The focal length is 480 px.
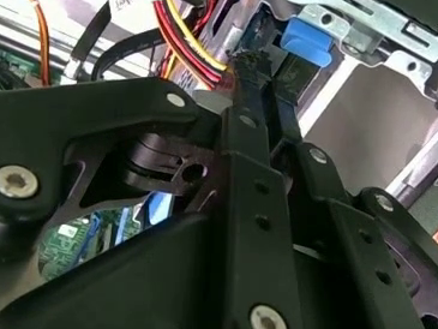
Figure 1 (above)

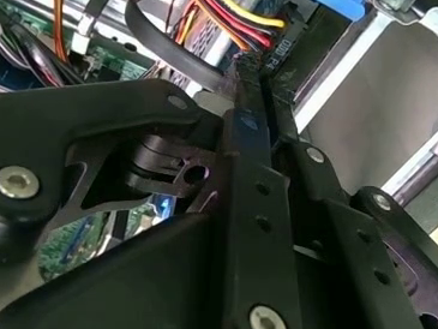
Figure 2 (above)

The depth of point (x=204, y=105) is 0.127 meters.
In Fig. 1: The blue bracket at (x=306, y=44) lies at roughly 0.147 meters from the camera.
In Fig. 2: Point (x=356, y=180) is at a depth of 0.232 meters.
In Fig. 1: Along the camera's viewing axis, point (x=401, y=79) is 0.222 meters out.
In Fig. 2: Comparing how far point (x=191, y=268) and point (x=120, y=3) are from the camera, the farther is point (x=120, y=3).
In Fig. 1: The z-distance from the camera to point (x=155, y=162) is 0.111 meters.
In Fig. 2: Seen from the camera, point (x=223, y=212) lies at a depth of 0.086 meters.
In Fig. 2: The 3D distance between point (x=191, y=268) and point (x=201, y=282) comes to 0.003 meters.
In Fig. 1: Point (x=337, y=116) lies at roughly 0.272 meters from the camera.
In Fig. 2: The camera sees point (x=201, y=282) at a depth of 0.076 meters.
